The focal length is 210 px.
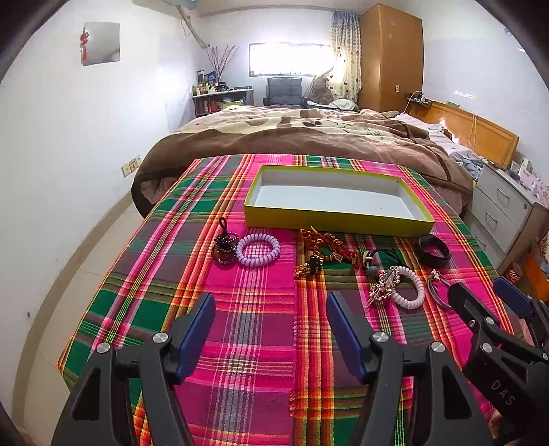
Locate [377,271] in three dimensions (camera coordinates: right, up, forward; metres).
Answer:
(0.118, -0.036, 0.214)

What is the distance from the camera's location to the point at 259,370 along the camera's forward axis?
0.484 ft

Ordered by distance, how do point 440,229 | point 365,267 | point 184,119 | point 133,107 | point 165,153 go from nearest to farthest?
point 365,267, point 440,229, point 165,153, point 133,107, point 184,119

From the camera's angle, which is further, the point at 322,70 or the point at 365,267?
the point at 322,70

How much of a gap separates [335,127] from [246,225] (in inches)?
40.86

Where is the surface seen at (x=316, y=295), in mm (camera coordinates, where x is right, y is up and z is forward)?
(45, -56, 204)

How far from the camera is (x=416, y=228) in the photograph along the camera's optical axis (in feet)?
0.824

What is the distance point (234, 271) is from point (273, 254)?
0.048m

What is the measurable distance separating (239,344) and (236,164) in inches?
16.11

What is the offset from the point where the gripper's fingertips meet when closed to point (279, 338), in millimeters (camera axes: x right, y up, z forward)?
(7, -51, 40)

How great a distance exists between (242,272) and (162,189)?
87.4cm

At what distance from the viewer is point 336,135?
2.996ft

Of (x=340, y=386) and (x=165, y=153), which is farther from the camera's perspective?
(x=165, y=153)

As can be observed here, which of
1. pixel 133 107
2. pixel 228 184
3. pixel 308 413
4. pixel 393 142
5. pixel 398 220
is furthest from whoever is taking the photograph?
pixel 133 107

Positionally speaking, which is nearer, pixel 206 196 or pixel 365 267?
pixel 365 267

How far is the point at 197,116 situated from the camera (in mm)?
2331

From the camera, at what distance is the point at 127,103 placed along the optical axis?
1.115 m

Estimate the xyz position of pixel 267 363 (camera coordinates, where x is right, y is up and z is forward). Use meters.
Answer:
(-0.004, -0.102, 0.153)

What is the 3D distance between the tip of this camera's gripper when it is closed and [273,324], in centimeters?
6.6

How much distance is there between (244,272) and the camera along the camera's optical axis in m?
0.230

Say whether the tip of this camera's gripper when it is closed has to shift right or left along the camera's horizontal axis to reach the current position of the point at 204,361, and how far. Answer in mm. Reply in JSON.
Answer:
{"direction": "left", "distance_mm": 57}

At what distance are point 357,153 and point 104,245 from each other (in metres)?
1.531

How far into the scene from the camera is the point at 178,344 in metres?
0.069

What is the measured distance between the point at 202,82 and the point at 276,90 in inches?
40.47

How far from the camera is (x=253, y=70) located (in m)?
2.225

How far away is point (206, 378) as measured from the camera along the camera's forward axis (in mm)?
139

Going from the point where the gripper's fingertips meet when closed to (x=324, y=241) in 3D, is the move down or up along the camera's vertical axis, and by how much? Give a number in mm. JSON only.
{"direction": "up", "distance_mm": 33}
